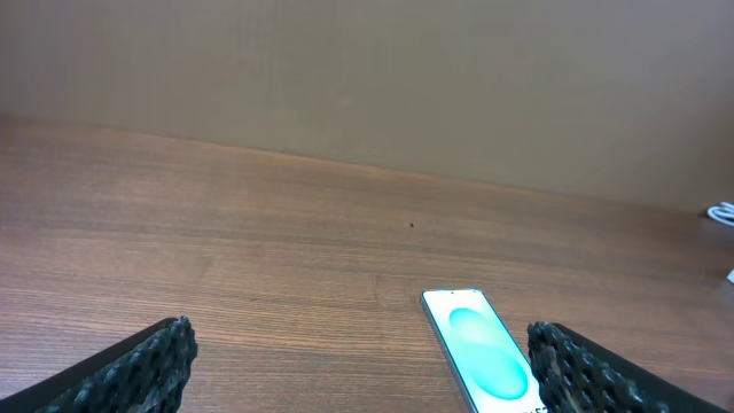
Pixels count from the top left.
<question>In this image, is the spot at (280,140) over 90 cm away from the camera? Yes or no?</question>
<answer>No</answer>
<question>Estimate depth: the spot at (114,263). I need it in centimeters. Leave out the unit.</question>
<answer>32.9</answer>
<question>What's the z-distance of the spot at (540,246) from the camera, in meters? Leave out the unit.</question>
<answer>0.504</answer>
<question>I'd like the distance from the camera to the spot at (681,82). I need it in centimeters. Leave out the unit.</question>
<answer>59.2</answer>
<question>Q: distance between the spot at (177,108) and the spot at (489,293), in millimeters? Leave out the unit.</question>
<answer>509</answer>
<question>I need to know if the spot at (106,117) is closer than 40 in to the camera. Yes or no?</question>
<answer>Yes</answer>
